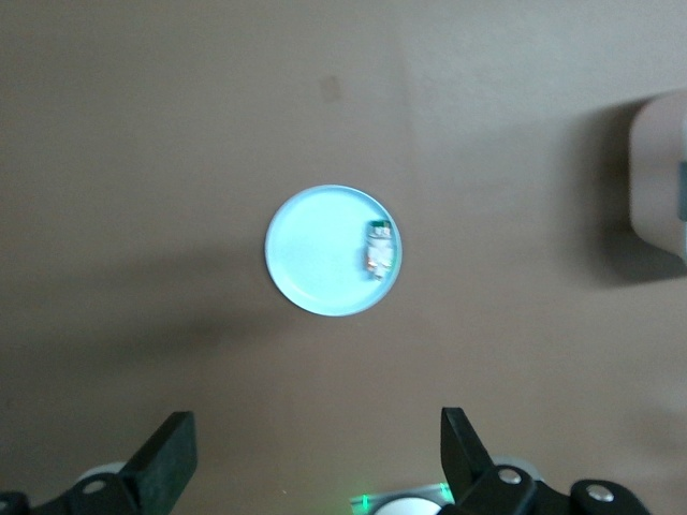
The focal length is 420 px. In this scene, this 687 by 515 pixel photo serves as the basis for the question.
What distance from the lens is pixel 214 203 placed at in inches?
22.51

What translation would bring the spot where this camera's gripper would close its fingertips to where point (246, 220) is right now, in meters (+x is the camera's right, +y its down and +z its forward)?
(-0.130, -0.120, 0.413)

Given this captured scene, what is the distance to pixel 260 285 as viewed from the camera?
0.60 m

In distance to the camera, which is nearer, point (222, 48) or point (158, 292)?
point (222, 48)

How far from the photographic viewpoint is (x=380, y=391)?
2.113 feet

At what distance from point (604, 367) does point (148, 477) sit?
27.38 inches

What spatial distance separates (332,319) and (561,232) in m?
0.35

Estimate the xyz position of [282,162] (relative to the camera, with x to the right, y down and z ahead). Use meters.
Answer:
(-0.086, -0.134, 0.558)

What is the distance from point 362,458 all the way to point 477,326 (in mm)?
287

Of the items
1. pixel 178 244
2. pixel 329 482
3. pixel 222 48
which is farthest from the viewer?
pixel 329 482

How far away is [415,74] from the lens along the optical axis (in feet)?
1.74

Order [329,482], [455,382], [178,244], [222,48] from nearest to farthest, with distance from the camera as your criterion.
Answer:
[222,48], [178,244], [455,382], [329,482]

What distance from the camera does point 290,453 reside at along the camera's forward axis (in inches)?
26.48

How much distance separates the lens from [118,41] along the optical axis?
521 mm

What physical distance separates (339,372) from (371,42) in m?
0.46

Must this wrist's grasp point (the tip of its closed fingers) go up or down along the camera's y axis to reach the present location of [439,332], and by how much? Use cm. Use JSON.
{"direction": "down", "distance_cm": 4.2}

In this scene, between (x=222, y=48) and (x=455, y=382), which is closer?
(x=222, y=48)

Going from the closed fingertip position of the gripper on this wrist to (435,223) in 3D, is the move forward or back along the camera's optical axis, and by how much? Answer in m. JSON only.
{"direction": "forward", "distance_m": 0.415}

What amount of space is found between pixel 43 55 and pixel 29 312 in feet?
1.18

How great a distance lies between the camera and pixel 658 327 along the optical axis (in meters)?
0.62

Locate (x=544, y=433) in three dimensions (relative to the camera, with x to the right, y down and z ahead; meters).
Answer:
(0.318, 0.276, 0.663)

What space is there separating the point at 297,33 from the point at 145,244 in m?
0.35

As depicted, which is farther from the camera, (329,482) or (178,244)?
(329,482)

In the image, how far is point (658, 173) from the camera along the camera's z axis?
0.48 meters

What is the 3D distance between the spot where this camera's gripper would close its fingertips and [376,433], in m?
0.55

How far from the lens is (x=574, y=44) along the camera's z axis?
52.2 cm

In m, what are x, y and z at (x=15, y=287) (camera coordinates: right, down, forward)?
(-0.484, 0.036, 0.601)
